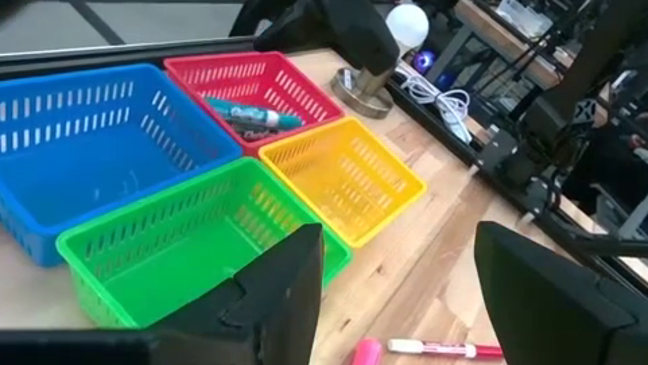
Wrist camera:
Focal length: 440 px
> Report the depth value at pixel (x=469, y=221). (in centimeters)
Around 55.1 centimeters.
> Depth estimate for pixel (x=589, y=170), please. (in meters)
Around 2.069 meters.
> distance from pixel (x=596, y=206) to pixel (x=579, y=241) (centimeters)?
Around 176.6 centimeters.
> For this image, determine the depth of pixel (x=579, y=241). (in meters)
Around 0.613 meters.
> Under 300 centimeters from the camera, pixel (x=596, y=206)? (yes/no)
Yes.
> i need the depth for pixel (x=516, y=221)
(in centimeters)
Around 61.3 centimeters.
